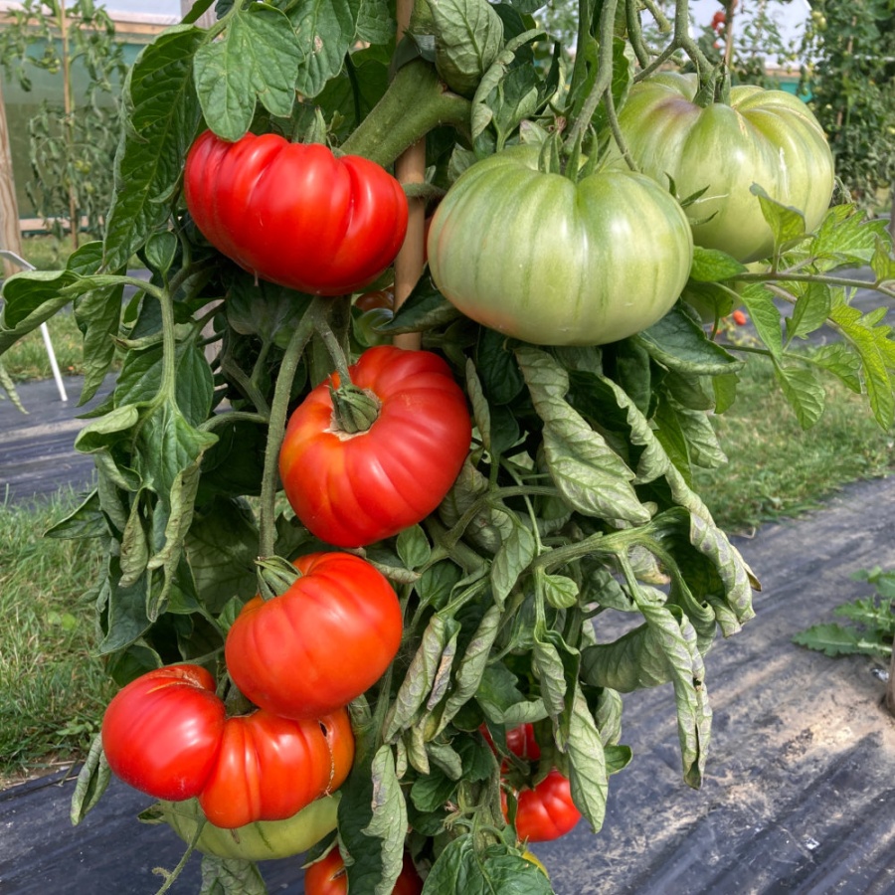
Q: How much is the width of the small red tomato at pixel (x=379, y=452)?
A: 95 millimetres
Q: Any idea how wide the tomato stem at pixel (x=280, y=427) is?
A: 7 millimetres
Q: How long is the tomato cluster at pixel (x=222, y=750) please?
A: 112 millimetres
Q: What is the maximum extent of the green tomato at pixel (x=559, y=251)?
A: 105 millimetres
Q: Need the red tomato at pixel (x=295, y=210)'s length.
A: 97 millimetres
